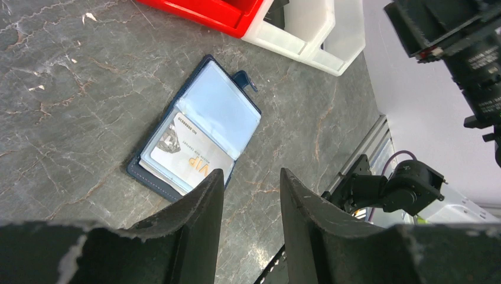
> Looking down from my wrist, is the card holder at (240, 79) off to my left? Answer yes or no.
yes
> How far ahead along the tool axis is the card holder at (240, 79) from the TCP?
around 182 mm
